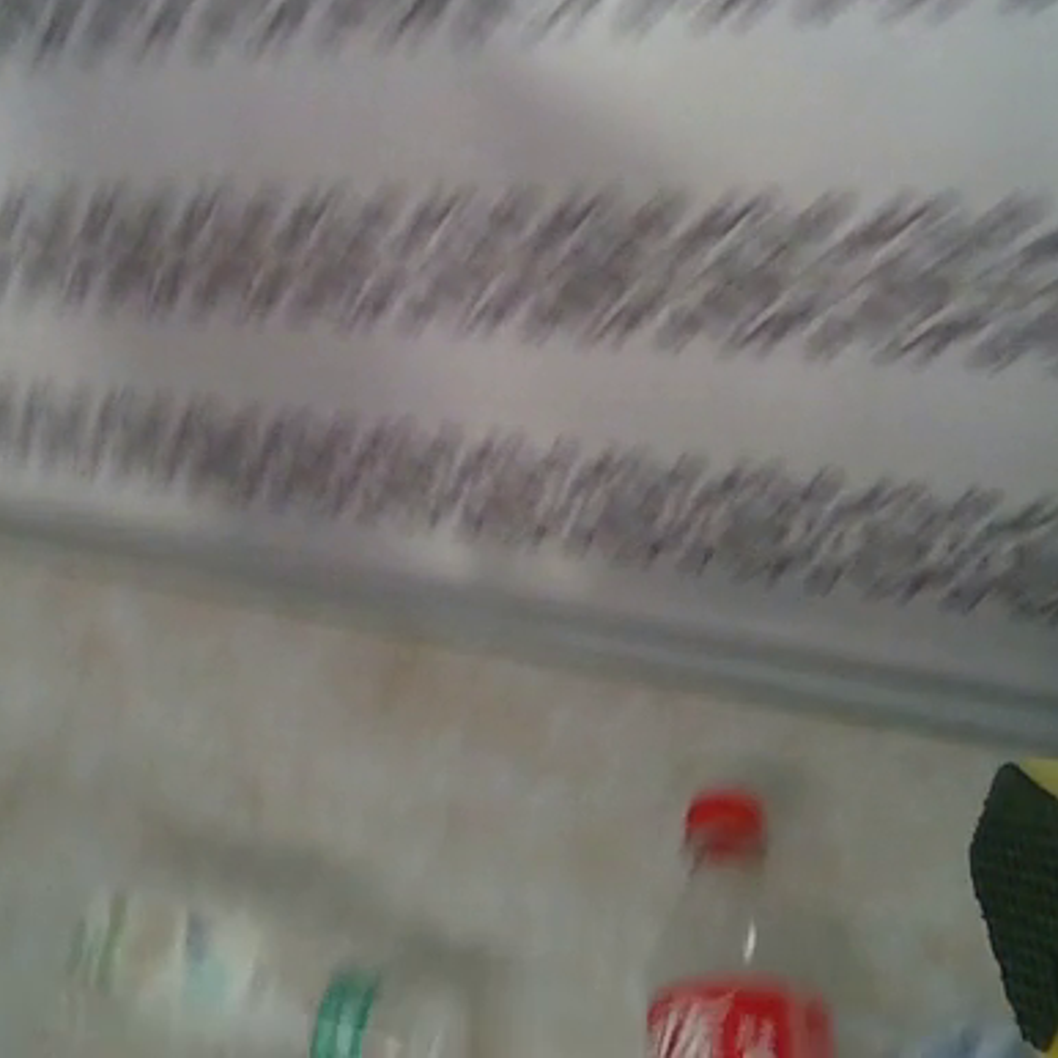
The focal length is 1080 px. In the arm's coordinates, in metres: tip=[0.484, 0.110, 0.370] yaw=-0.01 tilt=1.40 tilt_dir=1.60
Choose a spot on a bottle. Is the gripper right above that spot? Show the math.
Bottle: at (190, 974)
Going straight down, the gripper lands: below the picture
Gap right in the picture ≈ -0.158 m
Gap up in the picture ≈ 0.143 m
Picture right, in the arm's axes = (cos(yaw), sin(yaw)) = (cos(-0.01), sin(-0.01)) = (1.000, -0.010)
Picture up, in the arm's axes = (-sin(yaw), cos(yaw)) = (0.010, 1.000)
Move = gap right × picture right + gap up × picture up = -0.158 × (1.000, -0.010) + 0.143 × (0.010, 1.000) = (-0.157, 0.145) m
Target = tip + move = (0.484, 0.110) + (-0.157, 0.145) = (0.327, 0.255) m
Length of the move = √((-0.157)² + 0.145²) = 0.214 m
Lined up (within 0.02 m)? 0.214 ≥ 0.02, so no
